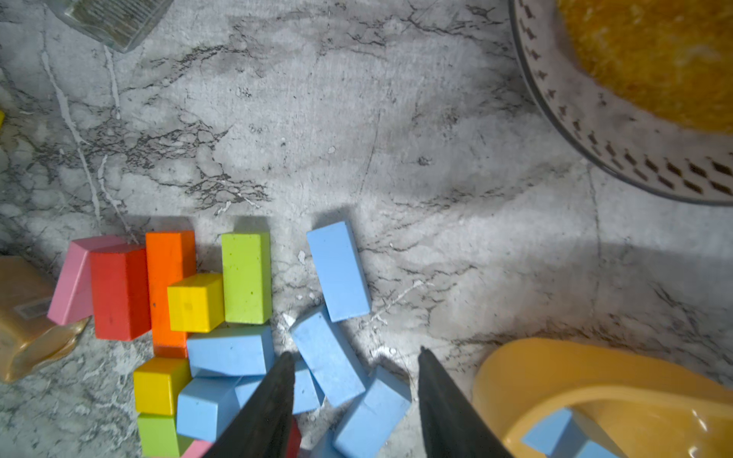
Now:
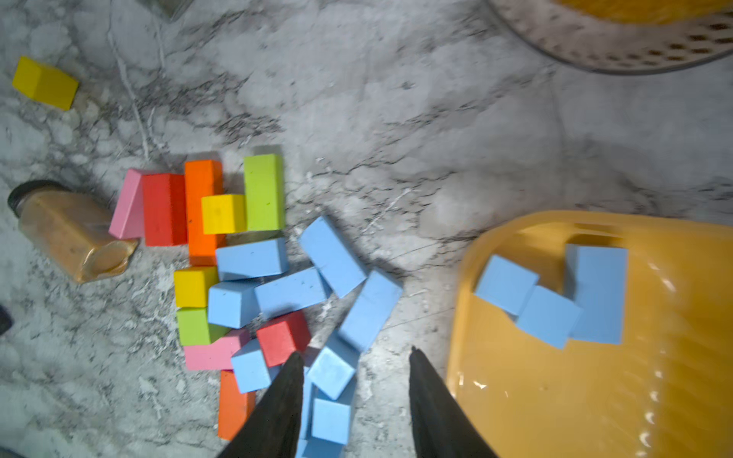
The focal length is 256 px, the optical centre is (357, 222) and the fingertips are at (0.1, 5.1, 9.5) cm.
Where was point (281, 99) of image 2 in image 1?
[268, 162]
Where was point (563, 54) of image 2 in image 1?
[605, 158]
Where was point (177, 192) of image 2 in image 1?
[136, 275]
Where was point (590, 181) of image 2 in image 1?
[625, 290]
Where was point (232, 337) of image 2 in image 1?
[206, 442]
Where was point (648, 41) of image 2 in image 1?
[710, 148]
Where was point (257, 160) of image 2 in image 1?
[238, 240]
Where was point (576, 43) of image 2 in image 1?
[626, 140]
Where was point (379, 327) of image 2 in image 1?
[382, 441]
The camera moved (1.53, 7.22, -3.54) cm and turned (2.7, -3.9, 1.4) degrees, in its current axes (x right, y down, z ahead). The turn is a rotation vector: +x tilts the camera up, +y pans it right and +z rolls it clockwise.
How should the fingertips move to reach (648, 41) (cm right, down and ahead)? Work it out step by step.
Match in image 1: (710, 148)
Lens distortion: small
With the camera's turn undone = (710, 148) rotated by (-2.7, 3.9, -1.4) degrees = (758, 144)
Disparity in x = 758 − 648 = 110 px
Pixels from centre = 758 − 357 = 401 px
Depth = (focal length × move right − pixels from centre × move ahead) ÷ disparity = (256 × 1.53 − 401 × (-3.54)) ÷ 110 = (391.68 − (-1419.54)) ÷ 110 = 1811.22 ÷ 110 = 16.5 cm
Right of the camera ≈ 18.8 cm
Down from the camera ≈ -10.8 cm
Offset = (right, down, depth) − fingertips = (18.8, -10.8, 16.5) − (0.1, 5.1, 9.5) = (18.7, -15.9, 7.0) cm
Between the fingers? no
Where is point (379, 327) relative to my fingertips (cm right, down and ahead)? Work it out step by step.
Match in image 1: (382, 441)
Lens distortion: small
With the camera's turn undone = (382, 441) rotated by (-2.7, 3.9, -1.4) degrees = (407, 464)
Disparity in y = 464 − 327 = 137 px
Pixels from centre = 464 − 222 = 242 px
Depth = (focal length × move down − pixels from centre × move ahead) ÷ disparity = (256 × 7.22 − 242 × (-3.54)) ÷ 137 = (1848.32 − (-856.68)) ÷ 137 = 2705 ÷ 137 = 19.7 cm
Right of the camera ≈ 1.7 cm
Down from the camera ≈ 7.6 cm
Offset = (right, down, depth) − fingertips = (1.7, 7.6, 19.7) − (0.1, 5.1, 9.5) = (1.6, 2.5, 10.2) cm
Between the fingers? no
